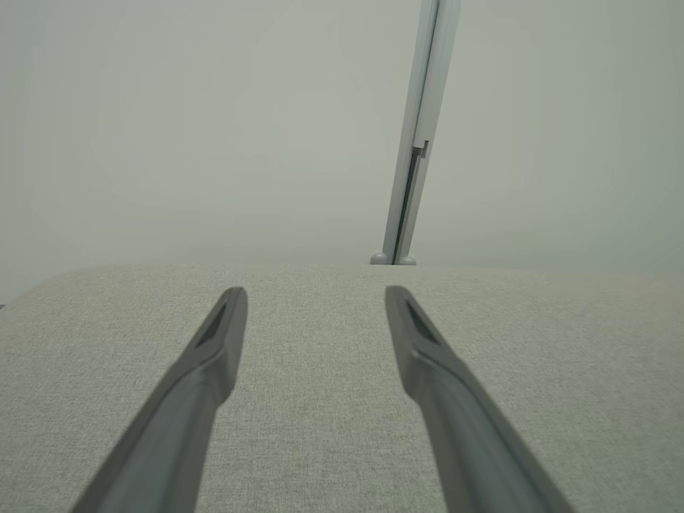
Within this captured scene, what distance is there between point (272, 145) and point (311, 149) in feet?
0.262

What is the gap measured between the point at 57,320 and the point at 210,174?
463mm

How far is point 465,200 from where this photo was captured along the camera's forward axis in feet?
2.638

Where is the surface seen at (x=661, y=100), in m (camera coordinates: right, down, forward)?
(0.667, -0.326, 0.742)

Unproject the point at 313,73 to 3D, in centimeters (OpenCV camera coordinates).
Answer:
(-5.6, -35.1, 67.2)

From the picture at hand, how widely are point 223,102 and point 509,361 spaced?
65.7cm

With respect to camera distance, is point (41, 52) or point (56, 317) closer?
point (56, 317)

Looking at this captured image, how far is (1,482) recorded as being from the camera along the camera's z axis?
189 mm

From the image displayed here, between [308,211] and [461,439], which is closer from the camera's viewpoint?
[461,439]

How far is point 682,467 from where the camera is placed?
0.793 ft

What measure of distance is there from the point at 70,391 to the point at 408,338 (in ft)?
0.979

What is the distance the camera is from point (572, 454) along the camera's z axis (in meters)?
0.244

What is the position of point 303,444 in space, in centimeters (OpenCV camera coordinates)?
(-2.7, 12.9, 23.3)

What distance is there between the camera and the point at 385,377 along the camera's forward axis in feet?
0.963

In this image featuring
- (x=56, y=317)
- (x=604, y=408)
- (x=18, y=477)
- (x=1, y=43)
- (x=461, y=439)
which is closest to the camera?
(x=461, y=439)

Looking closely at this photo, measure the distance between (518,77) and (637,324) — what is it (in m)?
0.518

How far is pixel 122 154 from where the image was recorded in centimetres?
69.8

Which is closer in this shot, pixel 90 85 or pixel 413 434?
pixel 413 434

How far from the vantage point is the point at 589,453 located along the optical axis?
0.806 feet

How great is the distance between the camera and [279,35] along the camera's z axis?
0.639 metres

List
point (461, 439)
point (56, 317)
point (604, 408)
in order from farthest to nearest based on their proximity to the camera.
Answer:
point (56, 317) > point (604, 408) > point (461, 439)

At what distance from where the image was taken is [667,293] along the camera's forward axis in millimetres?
513

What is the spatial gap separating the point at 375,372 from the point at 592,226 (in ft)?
2.698
